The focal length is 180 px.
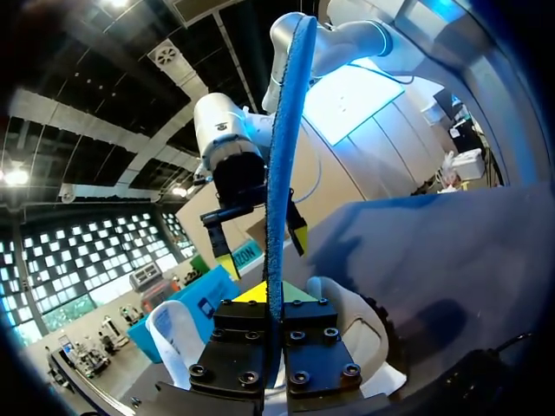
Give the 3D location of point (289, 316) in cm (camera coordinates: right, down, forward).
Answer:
(0.6, 4.6, 7.2)

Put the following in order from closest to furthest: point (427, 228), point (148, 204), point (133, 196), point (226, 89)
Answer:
1. point (427, 228)
2. point (226, 89)
3. point (133, 196)
4. point (148, 204)

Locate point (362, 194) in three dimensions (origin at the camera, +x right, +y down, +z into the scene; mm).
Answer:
(1042, -216, 2039)

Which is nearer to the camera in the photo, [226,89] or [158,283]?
[158,283]

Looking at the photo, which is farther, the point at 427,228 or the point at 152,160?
the point at 152,160

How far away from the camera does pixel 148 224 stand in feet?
23.360

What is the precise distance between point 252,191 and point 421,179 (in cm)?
264.5

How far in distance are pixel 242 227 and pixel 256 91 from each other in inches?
221.55

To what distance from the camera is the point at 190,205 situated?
2533 millimetres

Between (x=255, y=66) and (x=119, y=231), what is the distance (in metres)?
8.369

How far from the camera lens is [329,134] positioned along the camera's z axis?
181.7cm

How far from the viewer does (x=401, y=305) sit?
0.160m

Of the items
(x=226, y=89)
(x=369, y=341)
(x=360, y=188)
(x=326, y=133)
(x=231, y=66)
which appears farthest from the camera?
(x=226, y=89)

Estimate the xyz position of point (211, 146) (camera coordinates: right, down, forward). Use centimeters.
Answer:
(-10.3, -10.5, 26.7)

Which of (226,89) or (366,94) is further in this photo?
(226,89)

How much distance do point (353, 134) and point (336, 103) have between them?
528 mm

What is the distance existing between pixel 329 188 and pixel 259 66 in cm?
483.1

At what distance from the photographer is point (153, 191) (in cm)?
705.7

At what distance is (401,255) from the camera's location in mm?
246

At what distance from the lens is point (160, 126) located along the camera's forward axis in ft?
14.993

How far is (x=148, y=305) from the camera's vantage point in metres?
2.121

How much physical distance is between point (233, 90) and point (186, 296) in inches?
257.22

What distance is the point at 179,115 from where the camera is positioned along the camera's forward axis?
15.326ft
